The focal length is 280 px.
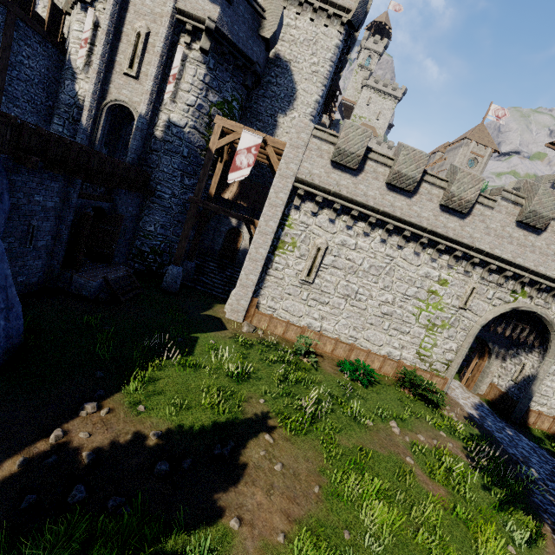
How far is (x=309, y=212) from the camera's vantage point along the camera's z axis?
14.7 m

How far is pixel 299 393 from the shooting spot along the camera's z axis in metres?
11.0

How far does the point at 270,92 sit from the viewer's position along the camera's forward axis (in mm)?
19172

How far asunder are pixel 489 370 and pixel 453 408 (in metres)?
5.81

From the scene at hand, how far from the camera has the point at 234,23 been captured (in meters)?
15.2

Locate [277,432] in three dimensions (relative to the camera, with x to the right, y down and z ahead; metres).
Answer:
(-0.01, 4.73, 8.48)

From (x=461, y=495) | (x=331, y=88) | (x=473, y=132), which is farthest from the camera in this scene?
(x=473, y=132)

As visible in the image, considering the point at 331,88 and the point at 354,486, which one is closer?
the point at 354,486

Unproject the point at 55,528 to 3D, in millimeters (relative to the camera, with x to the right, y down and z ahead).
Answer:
(-3334, 3778, 4176)

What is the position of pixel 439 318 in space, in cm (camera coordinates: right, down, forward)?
(917, 234, 1574)

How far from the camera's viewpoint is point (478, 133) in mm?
52062

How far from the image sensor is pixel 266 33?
16172 millimetres

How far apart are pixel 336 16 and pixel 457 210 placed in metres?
15.4

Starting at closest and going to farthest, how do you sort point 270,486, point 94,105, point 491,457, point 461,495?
point 270,486 → point 461,495 → point 491,457 → point 94,105

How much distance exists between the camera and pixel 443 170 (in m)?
55.3

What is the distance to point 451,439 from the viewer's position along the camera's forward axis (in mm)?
11969

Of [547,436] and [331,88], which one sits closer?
[547,436]

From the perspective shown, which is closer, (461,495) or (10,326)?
(10,326)

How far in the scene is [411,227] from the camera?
47.6 feet

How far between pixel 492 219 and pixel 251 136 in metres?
13.1

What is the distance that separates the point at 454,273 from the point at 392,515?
1237 centimetres

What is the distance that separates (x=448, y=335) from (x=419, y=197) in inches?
317

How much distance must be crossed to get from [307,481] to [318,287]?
31.7 feet
